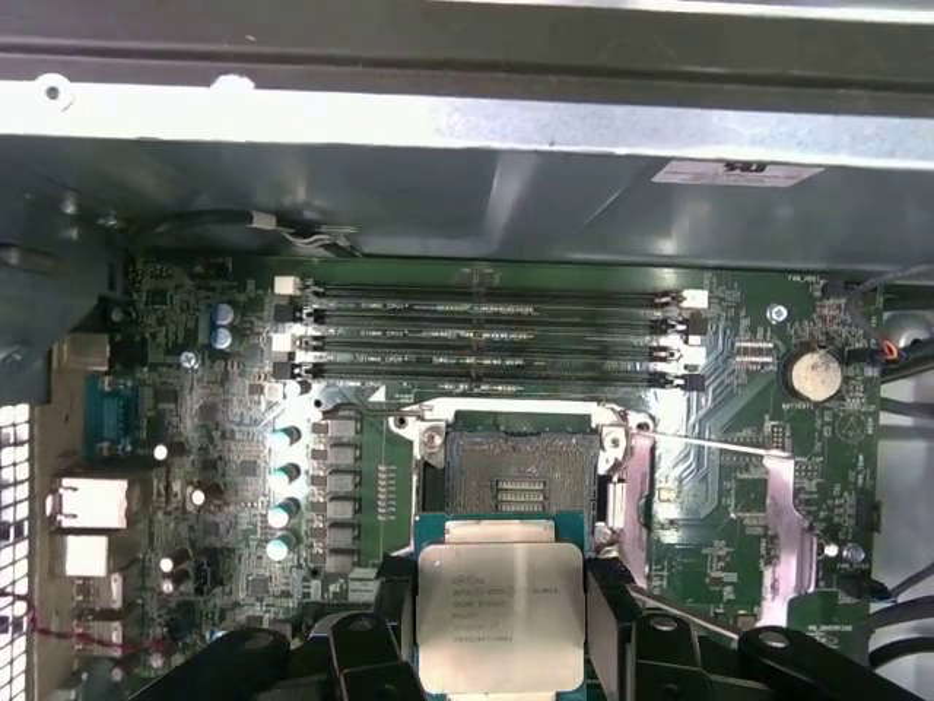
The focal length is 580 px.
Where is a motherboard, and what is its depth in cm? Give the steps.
Pixel: (299, 405)
Edges: (101, 465), (874, 465)
Size in pixels = 874 - 101 = 773 px
Actual size ~ 29.9 cm
Distance from the camera = focal length * actual size / size in pixels = 580 * 29.9 / 773 = 22.4 cm
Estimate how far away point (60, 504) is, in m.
0.19
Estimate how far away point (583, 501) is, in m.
0.23
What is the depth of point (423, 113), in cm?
7.5
